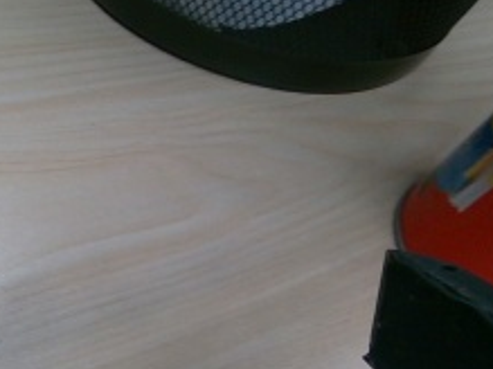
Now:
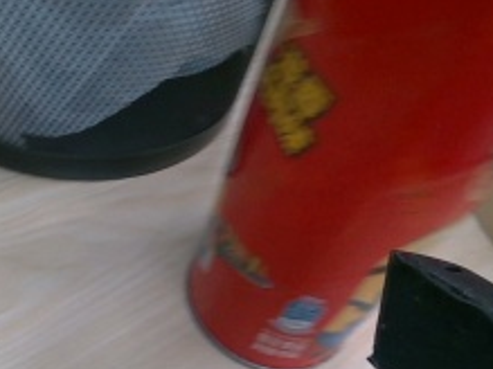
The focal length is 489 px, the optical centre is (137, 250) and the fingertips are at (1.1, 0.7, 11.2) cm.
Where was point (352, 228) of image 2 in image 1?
out of view
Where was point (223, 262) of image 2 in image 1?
out of view
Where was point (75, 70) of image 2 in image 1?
out of view
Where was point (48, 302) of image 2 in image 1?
[234, 218]
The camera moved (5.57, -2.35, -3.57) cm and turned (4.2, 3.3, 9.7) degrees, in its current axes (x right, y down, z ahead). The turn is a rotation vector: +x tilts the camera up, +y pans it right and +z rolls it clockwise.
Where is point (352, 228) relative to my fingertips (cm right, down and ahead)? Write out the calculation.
In image 1: out of view, so can't triangulate
Depth by eye ≈ 12.1 cm
Right of the camera = (x − centre x) × depth / focal length = (352 − 137) × 12.1 / 489 = 5.3 cm
Down from the camera = (y − centre y) × depth / focal length = (228 − 250) × 12.1 / 489 = -0.5 cm
From the fingertips = (right, down, depth) − fingertips = (5.3, -0.5, 12.1) − (1.1, 0.7, 11.2) = (4.2, -1.2, 0.9) cm
Between the fingers? maybe
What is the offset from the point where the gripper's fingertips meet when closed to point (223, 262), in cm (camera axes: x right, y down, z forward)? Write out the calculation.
In image 1: out of view, so can't triangulate
Depth by eye ≈ 16.1 cm
Right of the camera = (x − centre x) × depth / focal length = (223 − 137) × 16.1 / 489 = 2.8 cm
Down from the camera = (y − centre y) × depth / focal length = (262 − 250) × 16.1 / 489 = 0.4 cm
From the fingertips = (right, down, depth) − fingertips = (2.8, 0.4, 16.1) − (1.1, 0.7, 11.2) = (1.7, -0.3, 4.9) cm
Between the fingers? no
